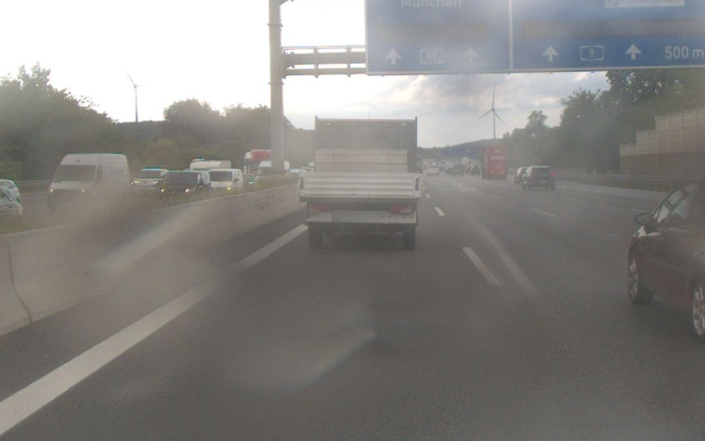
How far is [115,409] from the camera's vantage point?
652 cm

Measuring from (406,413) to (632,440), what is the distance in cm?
139

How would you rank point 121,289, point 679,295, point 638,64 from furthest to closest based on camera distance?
point 638,64
point 121,289
point 679,295

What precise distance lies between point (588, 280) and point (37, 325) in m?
7.55

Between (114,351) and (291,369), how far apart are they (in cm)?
166

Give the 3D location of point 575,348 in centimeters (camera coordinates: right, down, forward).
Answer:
(193, 106, 863)

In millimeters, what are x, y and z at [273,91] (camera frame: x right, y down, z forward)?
(-3706, -5757, 47040)

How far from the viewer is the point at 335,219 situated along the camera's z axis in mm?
15871

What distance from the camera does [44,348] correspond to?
28.0 feet

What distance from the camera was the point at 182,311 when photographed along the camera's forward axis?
10740mm

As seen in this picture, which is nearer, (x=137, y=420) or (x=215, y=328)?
(x=137, y=420)

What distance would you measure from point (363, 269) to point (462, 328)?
581cm

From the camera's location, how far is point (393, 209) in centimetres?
1591

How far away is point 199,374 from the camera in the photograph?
754 cm

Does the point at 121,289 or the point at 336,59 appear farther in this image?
the point at 336,59

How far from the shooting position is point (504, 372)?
764 cm

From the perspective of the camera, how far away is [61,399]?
6.77 m

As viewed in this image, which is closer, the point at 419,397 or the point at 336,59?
the point at 419,397

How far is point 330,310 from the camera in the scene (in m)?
10.8

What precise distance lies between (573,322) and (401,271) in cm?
519

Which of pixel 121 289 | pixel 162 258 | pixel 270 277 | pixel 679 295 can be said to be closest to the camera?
pixel 679 295

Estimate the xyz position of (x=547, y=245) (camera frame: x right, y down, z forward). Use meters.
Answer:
(3.85, 0.47, 19.66)

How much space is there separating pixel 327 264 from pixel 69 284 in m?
5.42
